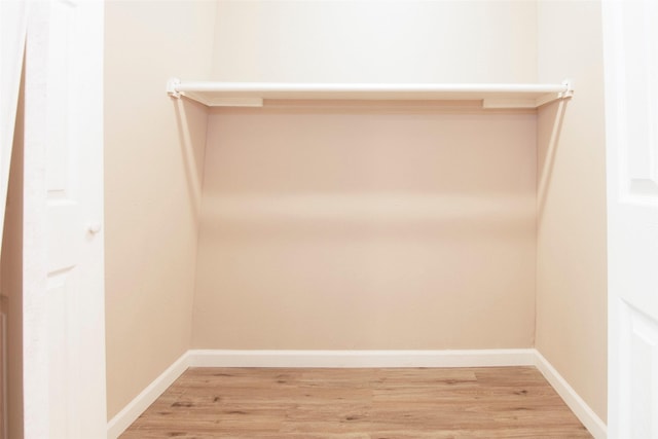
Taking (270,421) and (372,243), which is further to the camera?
(372,243)

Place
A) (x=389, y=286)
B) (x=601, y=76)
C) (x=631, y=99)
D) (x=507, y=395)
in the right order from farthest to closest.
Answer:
(x=389, y=286) > (x=507, y=395) > (x=601, y=76) > (x=631, y=99)

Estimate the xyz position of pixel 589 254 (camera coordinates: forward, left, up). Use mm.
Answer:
(1648, -1116, -150)

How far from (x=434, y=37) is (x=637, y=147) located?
1643mm

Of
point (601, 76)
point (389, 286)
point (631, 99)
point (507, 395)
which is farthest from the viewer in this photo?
point (389, 286)

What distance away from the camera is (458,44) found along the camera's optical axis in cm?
217

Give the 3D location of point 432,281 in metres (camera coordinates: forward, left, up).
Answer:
(2.17, -0.58, -0.35)

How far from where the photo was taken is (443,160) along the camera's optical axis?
216 cm

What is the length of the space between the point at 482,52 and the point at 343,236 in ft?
4.25

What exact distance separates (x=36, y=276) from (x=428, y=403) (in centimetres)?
162

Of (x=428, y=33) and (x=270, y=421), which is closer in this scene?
(x=270, y=421)

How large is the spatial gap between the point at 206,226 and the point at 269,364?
0.85m

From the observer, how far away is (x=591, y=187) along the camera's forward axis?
5.34ft

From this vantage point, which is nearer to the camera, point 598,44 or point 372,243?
point 598,44

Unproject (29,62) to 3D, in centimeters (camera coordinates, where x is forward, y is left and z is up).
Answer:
(78, 61, 32)

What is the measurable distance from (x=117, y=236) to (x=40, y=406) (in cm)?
77

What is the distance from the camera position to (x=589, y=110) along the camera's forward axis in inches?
64.6

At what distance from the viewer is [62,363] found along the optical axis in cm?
100

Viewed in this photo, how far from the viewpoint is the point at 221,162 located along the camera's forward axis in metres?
2.18

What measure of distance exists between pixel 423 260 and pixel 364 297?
391 millimetres

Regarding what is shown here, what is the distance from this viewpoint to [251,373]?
2078mm

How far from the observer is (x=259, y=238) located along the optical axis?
2174 millimetres

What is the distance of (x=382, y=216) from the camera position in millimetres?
2170
